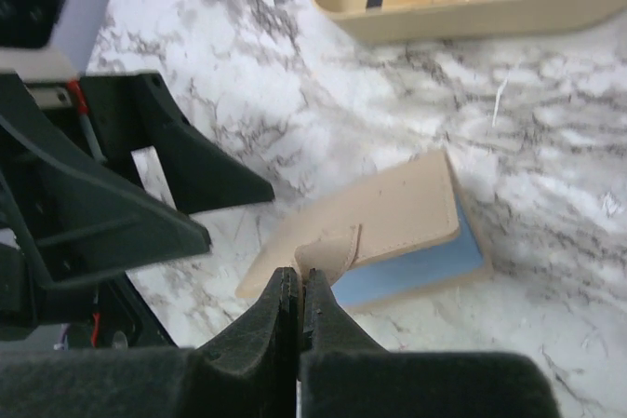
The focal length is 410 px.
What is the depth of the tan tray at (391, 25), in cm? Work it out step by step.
Actual span ≈ 14.2 cm
Opposite edges: (333, 21), (599, 21)
Span in the image = 599 - 333 = 266 px
Depth = focal length * actual span / span in the image = 410 * 14.2 / 266 = 21.9 cm
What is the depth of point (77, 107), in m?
0.23
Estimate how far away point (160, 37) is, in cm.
44.5
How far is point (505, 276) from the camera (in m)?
0.22
